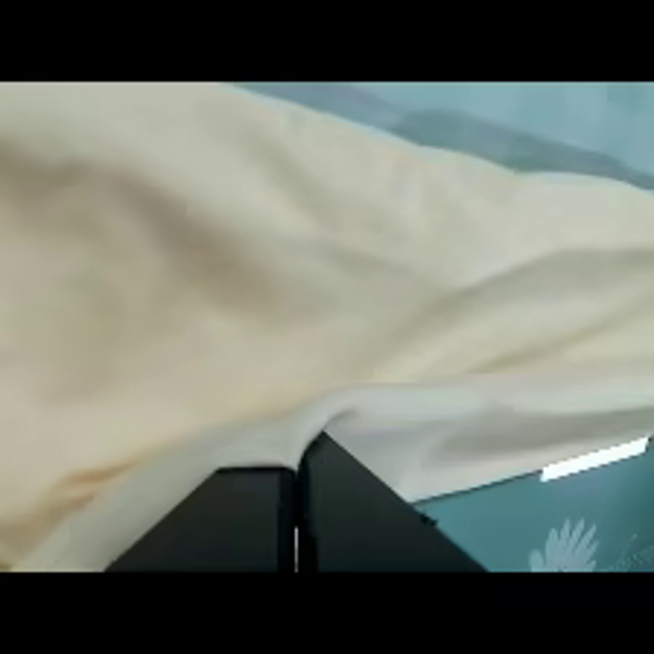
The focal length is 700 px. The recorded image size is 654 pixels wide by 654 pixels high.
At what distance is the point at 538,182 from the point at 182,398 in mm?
218

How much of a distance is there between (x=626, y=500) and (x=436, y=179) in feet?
1.17

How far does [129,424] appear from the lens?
25.4cm

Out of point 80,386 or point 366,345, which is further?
point 366,345

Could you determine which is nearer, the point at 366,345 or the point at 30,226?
the point at 30,226

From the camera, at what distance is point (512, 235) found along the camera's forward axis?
35.7cm

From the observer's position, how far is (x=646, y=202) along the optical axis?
0.42 metres

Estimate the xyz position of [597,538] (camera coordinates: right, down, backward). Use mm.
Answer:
(222, 153, -532)

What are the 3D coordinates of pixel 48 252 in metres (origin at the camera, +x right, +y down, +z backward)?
(-0.084, -0.028, -0.228)

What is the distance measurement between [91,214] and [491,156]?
0.20 metres

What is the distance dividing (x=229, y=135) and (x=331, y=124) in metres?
0.05

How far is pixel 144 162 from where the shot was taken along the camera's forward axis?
0.757ft

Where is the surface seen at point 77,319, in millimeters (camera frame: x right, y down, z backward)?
(-78, -6, -240)

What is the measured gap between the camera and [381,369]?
328 mm

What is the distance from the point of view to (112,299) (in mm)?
245

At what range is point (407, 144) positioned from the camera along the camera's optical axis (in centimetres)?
30.0

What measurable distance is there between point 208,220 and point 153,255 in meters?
0.02

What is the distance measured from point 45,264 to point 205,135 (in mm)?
70

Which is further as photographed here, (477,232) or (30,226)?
(477,232)

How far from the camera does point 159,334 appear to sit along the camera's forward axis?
258 millimetres

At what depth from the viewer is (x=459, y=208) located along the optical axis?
1.079 ft
